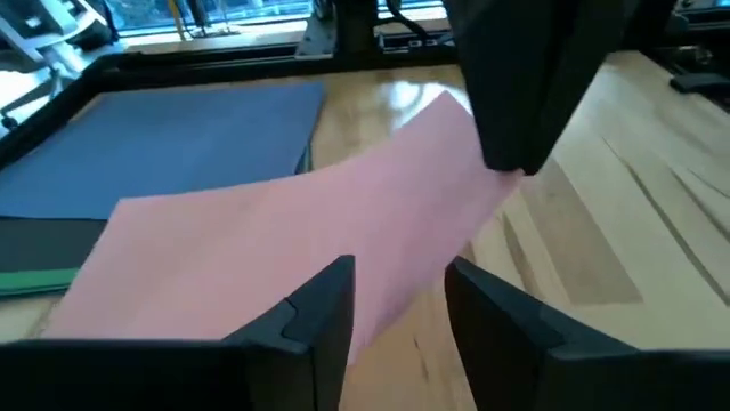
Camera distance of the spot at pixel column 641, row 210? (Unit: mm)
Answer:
Estimated at 278mm.
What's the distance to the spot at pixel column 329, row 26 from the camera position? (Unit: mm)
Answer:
Approximately 551mm.
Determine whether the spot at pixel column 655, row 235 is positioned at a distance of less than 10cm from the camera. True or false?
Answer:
false
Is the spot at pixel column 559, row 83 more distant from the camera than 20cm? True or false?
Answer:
false
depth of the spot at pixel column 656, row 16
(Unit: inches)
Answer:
I'd estimate 17.1in.
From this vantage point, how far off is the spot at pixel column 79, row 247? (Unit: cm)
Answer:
Around 29.1cm.
